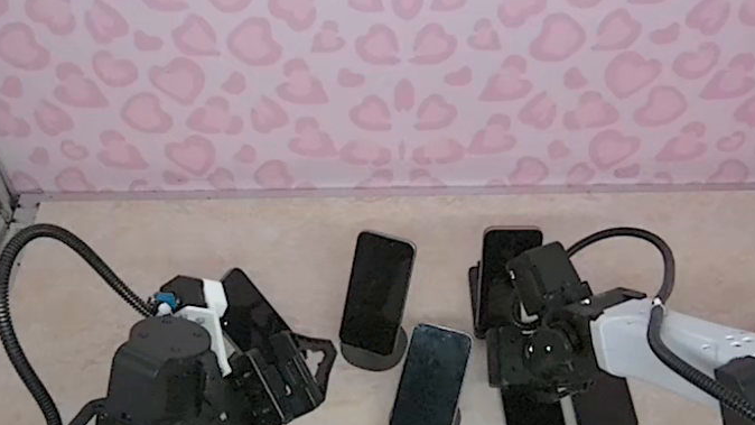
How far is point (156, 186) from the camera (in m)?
1.250
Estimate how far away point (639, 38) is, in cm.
107.9
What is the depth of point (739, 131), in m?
1.198
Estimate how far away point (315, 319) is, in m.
1.097
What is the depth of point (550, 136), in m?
1.195
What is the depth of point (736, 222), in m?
1.209
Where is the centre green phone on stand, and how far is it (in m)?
(434, 370), 0.940 m
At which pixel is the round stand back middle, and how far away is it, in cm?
(367, 358), 103.5 cm
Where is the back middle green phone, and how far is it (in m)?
(380, 268), 0.968 m
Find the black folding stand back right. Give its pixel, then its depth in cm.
(478, 325), 107.4 cm
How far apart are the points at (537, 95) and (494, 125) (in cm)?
7.4
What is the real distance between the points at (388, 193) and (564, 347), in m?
0.530
